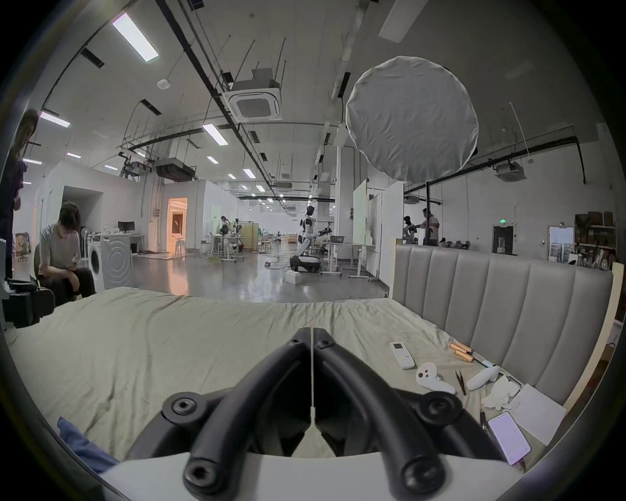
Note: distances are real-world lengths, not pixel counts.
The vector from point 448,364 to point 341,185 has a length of 610 cm.
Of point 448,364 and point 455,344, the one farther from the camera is point 455,344.
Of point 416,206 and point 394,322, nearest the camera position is point 394,322.
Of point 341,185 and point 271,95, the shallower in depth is point 271,95.
